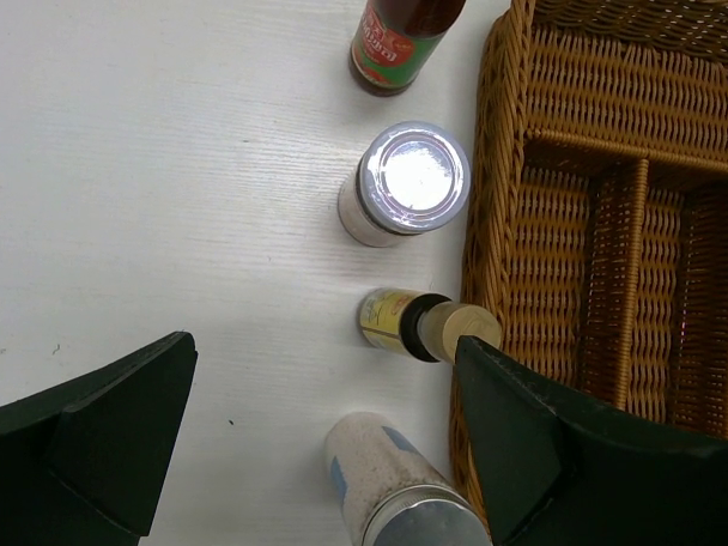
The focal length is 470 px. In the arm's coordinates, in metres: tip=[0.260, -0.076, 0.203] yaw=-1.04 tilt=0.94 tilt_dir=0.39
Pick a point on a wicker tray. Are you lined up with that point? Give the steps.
Wicker tray: at (596, 256)
Going straight down, the gripper lands at: (283, 325)
Offset right in the picture ≈ 0.235 m
Offset up in the picture ≈ 0.052 m
Picture right, in the arm's axes = (cos(yaw), sin(yaw)) = (cos(-1.04), sin(-1.04)) = (0.506, -0.862)
Picture up, in the arm's axes = (-sin(yaw), cos(yaw)) = (0.862, 0.506)
Move = offset right × picture right + offset up × picture up = 0.235 × (0.506, -0.862) + 0.052 × (0.862, 0.506) = (0.164, -0.176) m
New position = tip + move = (0.260, -0.076) + (0.164, -0.176) = (0.424, -0.252) m
Distance to move = √(0.164² + (-0.176)²) = 0.241 m
Lined up (within 0.02 m)? 0.241 ≥ 0.02, so no
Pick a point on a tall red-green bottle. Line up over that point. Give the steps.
Tall red-green bottle: at (400, 32)
Going straight down, the gripper lands at: (283, 325)
Offset right in the picture ≈ 0.060 m
Offset up in the picture ≈ 0.171 m
Picture right, in the arm's axes = (cos(yaw), sin(yaw)) = (cos(-1.04), sin(-1.04)) = (0.506, -0.862)
Picture up, in the arm's axes = (-sin(yaw), cos(yaw)) = (0.862, 0.506)
Move = offset right × picture right + offset up × picture up = 0.060 × (0.506, -0.862) + 0.171 × (0.862, 0.506) = (0.178, 0.035) m
New position = tip + move = (0.260, -0.076) + (0.178, 0.035) = (0.438, -0.041) m
Distance to move = √(0.178² + 0.035²) = 0.181 m
Already lined up (within 0.02 m)? 0.181 ≥ 0.02, so no
